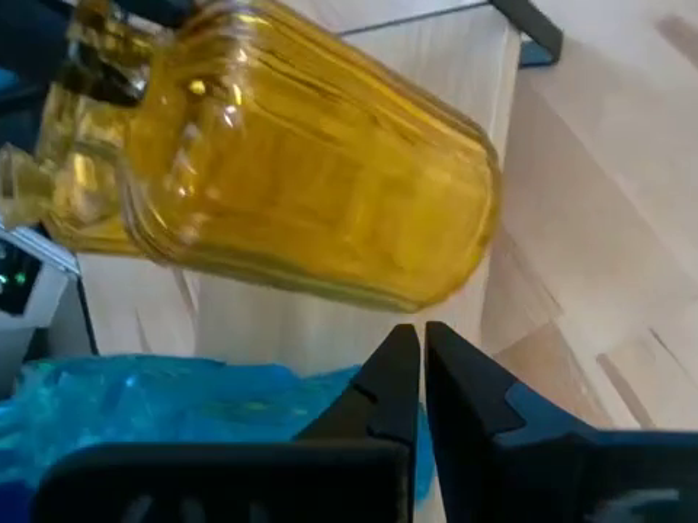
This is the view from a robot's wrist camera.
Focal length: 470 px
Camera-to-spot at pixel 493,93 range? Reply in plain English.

Estimated at 16.7 centimetres.

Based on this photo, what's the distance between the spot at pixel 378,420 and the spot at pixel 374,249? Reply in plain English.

The distance is about 5.4 centimetres.

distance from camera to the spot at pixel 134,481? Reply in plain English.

3.6 centimetres or so.

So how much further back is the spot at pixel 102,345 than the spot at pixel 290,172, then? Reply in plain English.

Roughly 47.8 centimetres farther from the camera.

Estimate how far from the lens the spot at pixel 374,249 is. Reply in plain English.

Estimated at 11.0 centimetres.

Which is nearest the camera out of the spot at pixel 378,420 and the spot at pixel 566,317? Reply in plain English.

I'd say the spot at pixel 378,420.

